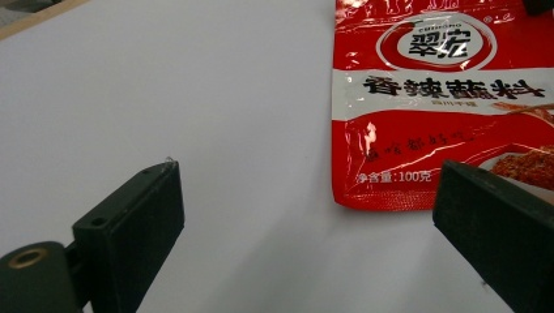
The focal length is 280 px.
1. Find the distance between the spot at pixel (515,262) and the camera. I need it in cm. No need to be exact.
7 cm
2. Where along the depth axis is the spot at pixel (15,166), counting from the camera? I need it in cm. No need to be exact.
19 cm
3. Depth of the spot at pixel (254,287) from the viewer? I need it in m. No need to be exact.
0.14 m
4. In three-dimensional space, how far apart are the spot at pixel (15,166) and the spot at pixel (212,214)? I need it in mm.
149 mm
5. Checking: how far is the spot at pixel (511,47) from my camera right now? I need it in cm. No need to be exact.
21 cm
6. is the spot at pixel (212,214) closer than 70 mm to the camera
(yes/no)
no
